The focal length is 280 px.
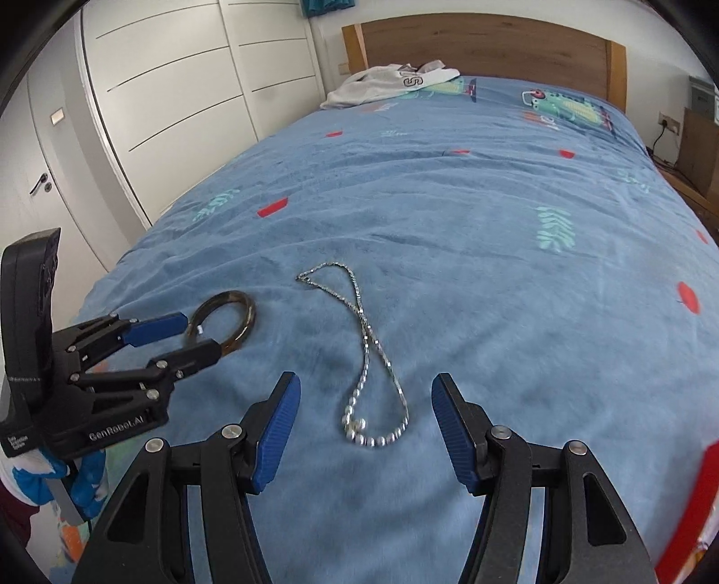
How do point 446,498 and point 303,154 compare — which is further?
point 303,154

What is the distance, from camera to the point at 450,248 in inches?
9.19

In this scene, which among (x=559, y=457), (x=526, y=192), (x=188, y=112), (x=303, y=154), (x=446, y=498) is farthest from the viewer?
(x=188, y=112)

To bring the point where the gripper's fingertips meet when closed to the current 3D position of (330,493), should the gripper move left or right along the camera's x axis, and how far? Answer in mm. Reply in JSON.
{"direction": "left", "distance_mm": 21}

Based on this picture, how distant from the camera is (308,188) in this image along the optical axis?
1.199 ft

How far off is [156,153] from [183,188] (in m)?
0.213

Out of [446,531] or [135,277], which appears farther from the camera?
[135,277]

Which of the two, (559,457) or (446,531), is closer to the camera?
(559,457)

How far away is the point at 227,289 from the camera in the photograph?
0.252 m

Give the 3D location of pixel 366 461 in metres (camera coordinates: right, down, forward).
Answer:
(0.000, 0.086, 0.137)

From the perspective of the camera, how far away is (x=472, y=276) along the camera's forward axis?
0.686ft

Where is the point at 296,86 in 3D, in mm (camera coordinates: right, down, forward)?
(-414, -1309, 1225)

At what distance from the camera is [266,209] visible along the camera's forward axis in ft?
1.137

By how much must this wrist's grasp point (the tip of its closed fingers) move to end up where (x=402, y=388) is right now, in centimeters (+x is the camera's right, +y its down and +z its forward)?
(2.1, 1.3, 3.2)

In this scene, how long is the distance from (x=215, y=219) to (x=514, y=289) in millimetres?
413

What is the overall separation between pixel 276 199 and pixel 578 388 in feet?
1.334

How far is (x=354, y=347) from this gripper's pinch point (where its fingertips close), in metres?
0.057

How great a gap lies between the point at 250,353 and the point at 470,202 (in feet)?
0.885

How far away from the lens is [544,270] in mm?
203

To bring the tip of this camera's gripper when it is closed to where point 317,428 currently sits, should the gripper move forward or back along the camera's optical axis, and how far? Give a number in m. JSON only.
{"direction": "forward", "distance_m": 0.025}

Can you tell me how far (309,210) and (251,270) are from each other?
0.361 ft

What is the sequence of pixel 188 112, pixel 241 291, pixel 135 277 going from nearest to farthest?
pixel 241 291 → pixel 135 277 → pixel 188 112

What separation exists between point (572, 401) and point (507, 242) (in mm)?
155

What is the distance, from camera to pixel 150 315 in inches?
10.04

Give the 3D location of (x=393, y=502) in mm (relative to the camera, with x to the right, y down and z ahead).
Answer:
(15, 103, 119)

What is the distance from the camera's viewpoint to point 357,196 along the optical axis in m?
0.322

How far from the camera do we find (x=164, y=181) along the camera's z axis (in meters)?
0.802
